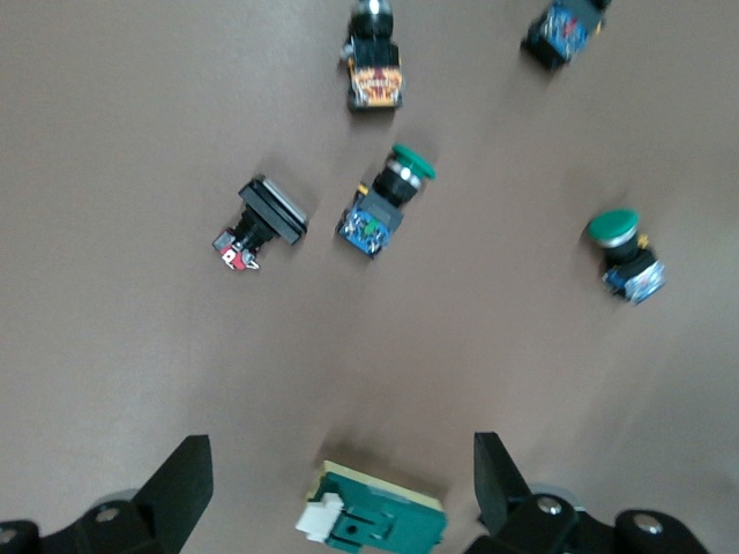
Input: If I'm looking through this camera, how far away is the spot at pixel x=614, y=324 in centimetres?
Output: 41.1 cm.
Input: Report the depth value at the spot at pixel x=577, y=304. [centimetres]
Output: 39.7 cm.
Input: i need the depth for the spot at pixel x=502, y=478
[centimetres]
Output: 11.8 cm.
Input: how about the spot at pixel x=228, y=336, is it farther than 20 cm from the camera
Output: Yes.
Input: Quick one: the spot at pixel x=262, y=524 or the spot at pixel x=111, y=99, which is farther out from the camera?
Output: The spot at pixel x=262, y=524.
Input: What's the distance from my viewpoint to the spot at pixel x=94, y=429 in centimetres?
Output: 33.7 cm.
